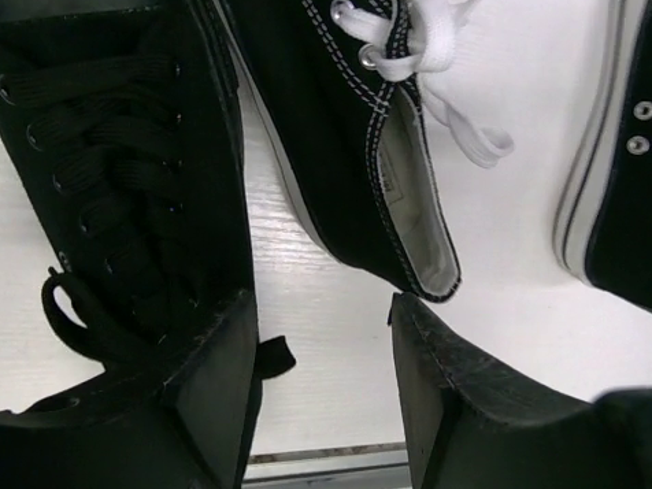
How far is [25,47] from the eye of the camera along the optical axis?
0.171m

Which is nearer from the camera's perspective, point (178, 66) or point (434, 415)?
point (434, 415)

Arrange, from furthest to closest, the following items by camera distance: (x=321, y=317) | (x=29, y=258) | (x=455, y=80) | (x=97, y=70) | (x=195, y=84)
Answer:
(x=321, y=317) → (x=455, y=80) → (x=29, y=258) → (x=195, y=84) → (x=97, y=70)

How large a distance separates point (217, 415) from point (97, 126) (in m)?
0.113

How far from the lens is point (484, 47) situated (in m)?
0.266

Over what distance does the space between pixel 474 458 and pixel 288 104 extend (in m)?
0.169

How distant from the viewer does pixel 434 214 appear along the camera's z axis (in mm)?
209

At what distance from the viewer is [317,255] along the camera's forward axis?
27.6 cm

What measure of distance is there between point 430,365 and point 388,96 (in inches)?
4.53

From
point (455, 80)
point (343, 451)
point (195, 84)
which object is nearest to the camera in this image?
point (195, 84)

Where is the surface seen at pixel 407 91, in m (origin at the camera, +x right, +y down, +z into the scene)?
(0.028, -0.053, 0.183)

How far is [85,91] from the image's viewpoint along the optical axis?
0.172 m

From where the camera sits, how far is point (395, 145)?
0.659 feet

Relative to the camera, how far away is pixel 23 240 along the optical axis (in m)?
0.231

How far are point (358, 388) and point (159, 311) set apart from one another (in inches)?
6.31

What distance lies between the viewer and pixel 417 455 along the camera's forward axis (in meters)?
0.108

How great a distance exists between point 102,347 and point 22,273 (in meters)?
0.075

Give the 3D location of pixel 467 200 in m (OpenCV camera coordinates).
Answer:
(0.078, -0.024, 0.293)

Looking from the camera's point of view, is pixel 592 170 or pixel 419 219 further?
pixel 592 170

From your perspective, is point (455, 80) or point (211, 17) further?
point (455, 80)

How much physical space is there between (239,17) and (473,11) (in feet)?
0.406

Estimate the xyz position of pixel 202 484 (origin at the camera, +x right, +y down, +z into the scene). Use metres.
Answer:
(-0.023, 0.044, 0.099)

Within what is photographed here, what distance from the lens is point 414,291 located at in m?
0.214
